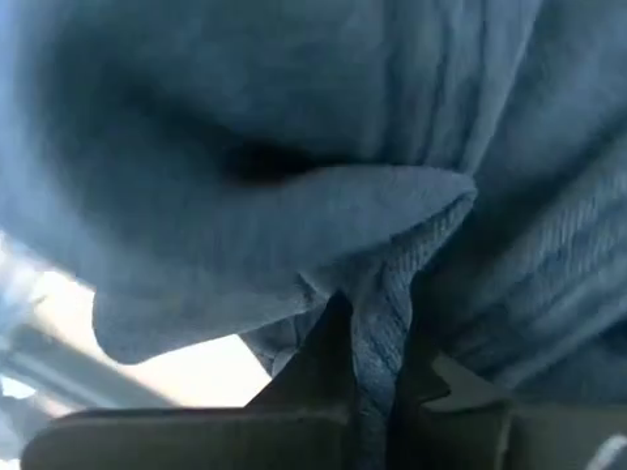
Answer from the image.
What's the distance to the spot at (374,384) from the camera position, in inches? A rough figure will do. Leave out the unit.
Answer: 3
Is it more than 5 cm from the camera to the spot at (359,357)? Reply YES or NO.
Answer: YES
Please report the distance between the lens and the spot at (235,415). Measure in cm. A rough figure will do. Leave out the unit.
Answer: 4
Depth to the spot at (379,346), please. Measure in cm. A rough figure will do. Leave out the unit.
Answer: 8
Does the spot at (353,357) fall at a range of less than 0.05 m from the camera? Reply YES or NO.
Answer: NO
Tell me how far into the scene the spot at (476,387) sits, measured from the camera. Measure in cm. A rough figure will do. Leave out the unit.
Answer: 6
